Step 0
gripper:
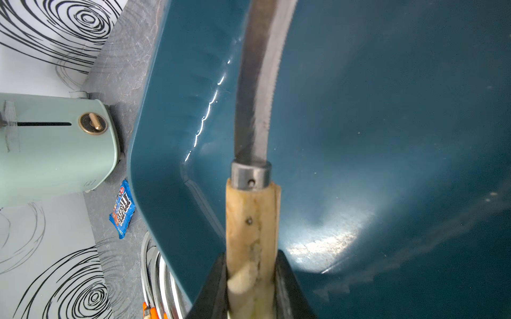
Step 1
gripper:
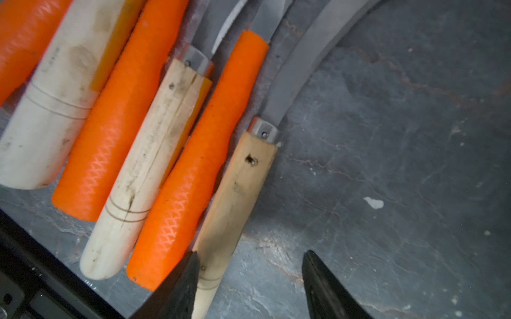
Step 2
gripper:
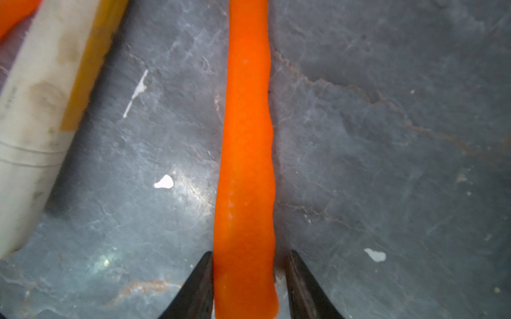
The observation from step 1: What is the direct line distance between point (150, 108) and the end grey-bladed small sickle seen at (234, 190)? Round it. Just about 0.06 m.
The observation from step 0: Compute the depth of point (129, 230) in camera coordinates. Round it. It's 0.39 m away.
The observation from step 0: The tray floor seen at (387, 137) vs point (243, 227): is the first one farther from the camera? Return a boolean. true
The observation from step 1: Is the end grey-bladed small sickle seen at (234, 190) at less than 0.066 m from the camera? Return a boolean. false
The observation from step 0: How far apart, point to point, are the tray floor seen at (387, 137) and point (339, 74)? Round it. ~0.05 m
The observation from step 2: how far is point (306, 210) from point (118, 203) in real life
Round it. Roughly 0.10 m.
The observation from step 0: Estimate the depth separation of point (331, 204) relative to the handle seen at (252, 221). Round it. Point (331, 204) is farther by 0.08 m.
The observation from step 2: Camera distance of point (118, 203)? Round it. That's 0.10 m.
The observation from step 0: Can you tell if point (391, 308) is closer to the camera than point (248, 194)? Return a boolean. false
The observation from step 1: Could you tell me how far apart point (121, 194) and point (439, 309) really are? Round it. Around 0.20 m, point to point.
